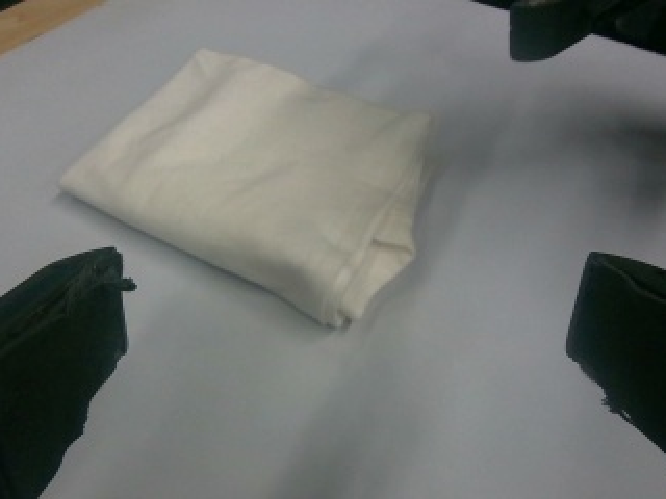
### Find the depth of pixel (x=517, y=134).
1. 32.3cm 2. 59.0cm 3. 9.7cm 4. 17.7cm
1

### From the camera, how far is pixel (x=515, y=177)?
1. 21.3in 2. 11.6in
2

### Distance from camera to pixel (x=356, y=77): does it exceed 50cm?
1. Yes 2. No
2

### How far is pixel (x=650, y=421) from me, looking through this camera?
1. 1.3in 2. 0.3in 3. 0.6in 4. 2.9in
4

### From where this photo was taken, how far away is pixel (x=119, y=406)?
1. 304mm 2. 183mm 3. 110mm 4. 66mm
2

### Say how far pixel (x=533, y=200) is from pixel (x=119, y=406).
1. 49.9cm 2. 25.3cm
2

